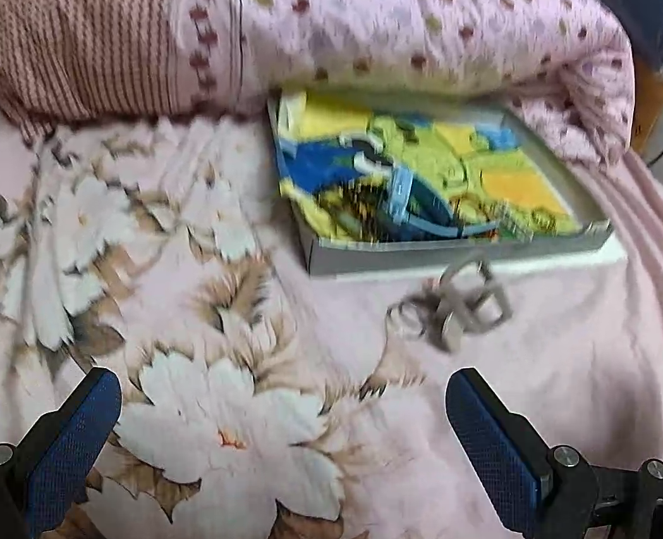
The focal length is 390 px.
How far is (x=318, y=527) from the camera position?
0.513 feet

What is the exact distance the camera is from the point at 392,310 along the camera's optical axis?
26.4cm

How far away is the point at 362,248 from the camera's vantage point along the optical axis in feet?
0.846

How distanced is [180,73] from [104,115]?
0.131 meters

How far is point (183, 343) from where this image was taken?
8.36 inches

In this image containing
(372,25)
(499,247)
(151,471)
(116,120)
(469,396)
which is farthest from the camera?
(116,120)

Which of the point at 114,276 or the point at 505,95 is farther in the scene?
the point at 505,95

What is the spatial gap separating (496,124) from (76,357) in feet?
1.822

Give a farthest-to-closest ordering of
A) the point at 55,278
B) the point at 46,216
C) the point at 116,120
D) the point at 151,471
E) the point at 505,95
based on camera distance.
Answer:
the point at 505,95 → the point at 116,120 → the point at 46,216 → the point at 55,278 → the point at 151,471

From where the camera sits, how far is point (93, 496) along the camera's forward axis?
13.7 centimetres

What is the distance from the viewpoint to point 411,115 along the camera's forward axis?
18.16 inches

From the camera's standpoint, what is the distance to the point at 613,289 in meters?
0.323

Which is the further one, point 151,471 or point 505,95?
point 505,95

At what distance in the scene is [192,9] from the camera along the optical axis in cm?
28.2

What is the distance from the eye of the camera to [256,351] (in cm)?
22.2

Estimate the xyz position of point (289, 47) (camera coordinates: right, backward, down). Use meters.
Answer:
(-0.034, -0.322, -0.208)

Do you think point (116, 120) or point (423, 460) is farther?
point (116, 120)

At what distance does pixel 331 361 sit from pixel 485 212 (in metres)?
0.231

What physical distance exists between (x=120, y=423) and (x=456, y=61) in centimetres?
44.7

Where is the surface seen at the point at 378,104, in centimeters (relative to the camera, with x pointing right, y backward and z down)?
(6.1, -44.2, -20.0)

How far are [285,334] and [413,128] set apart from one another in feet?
1.071

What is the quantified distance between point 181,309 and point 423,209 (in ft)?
0.665

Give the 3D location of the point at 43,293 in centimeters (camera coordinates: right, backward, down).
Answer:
(-17.6, -19.2, 1.6)
